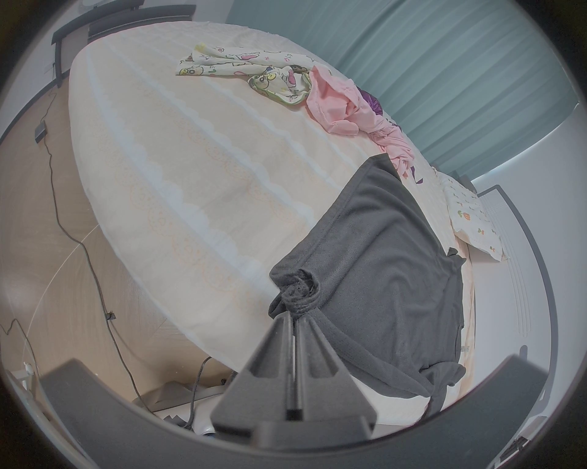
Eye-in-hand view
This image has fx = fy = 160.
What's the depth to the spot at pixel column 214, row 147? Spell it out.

Thirteen centimetres.

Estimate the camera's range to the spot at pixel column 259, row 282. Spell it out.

Eleven centimetres.

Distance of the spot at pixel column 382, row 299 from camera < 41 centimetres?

Yes.

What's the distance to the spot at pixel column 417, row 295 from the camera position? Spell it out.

Twenty-one centimetres.

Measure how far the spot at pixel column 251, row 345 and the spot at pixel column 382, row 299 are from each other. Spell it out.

Fifteen centimetres.

